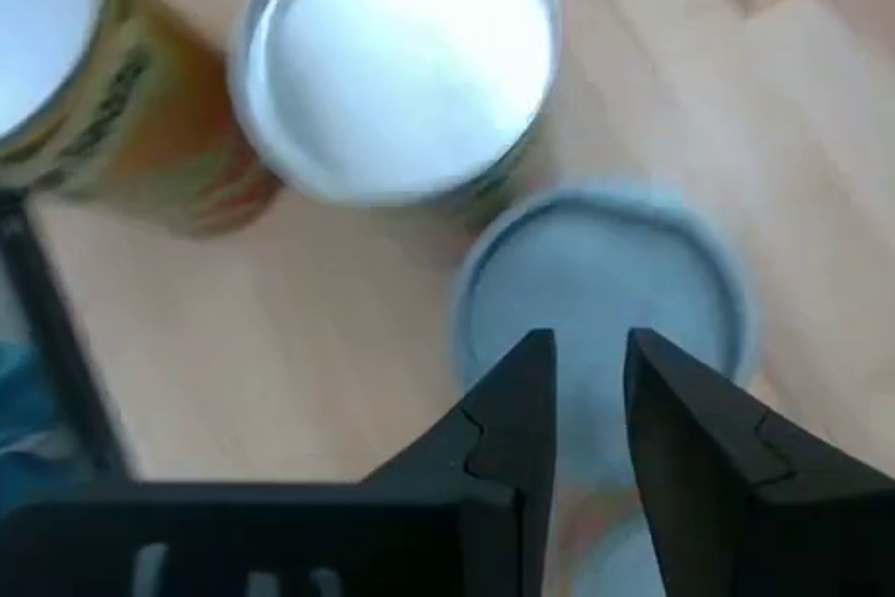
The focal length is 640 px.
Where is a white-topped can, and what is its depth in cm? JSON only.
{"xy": [398, 39], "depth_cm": 13.3}
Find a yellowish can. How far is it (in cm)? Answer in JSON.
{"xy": [69, 102], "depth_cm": 14.2}
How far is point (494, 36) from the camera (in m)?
0.133
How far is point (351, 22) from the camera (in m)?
0.134
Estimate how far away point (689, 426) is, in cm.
7.2
